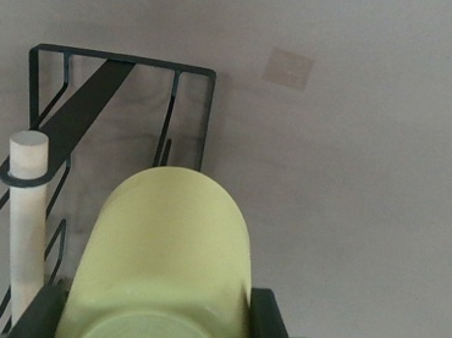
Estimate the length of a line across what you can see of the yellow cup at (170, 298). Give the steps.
Real span ≈ 5.6 cm
Edge pixels: (67, 298), (248, 298)
Apparent span = 248 - 67 = 181 px
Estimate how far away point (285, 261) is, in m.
0.389
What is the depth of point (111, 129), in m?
0.356
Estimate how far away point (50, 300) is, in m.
0.144
